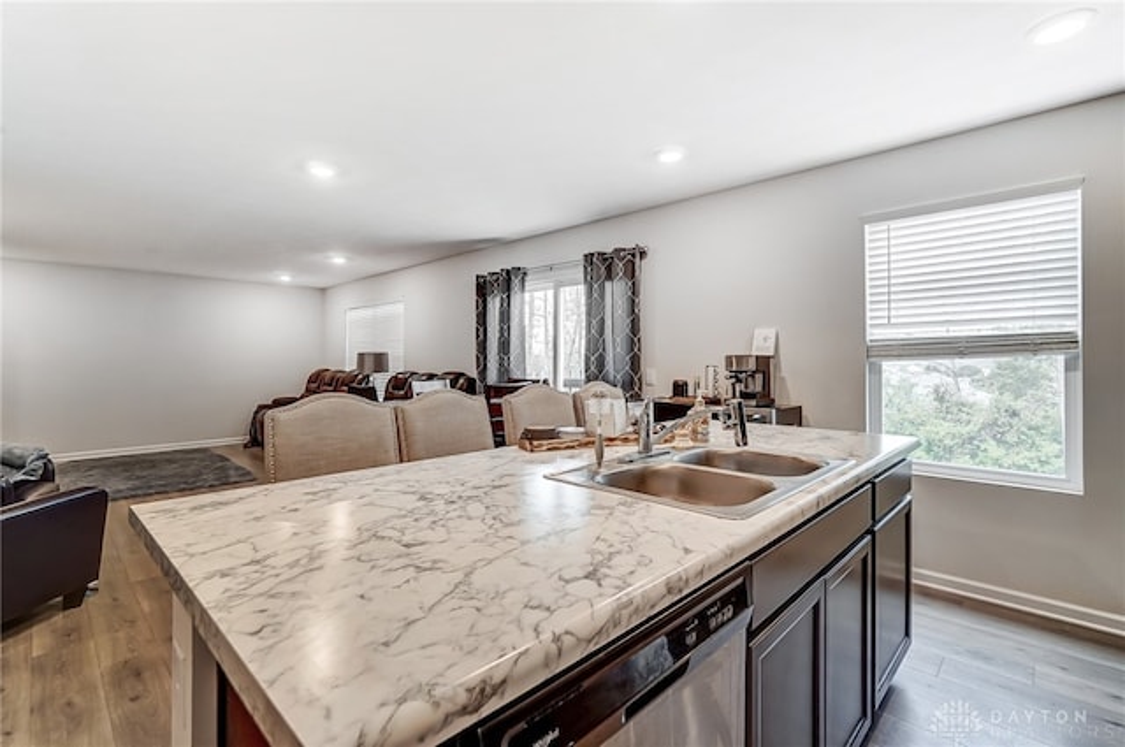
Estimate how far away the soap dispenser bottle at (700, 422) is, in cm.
199.8
